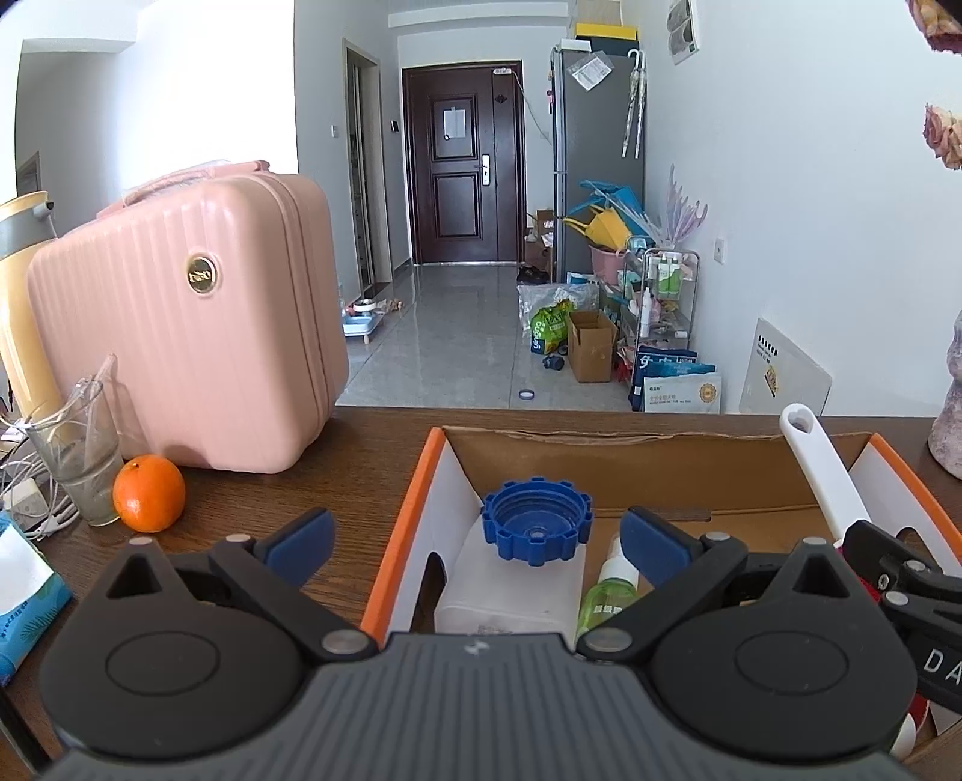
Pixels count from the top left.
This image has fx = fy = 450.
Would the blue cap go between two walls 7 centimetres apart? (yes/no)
Yes.
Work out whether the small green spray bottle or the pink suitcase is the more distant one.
The pink suitcase.
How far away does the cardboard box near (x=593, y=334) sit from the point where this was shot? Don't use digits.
Two hundred two centimetres.
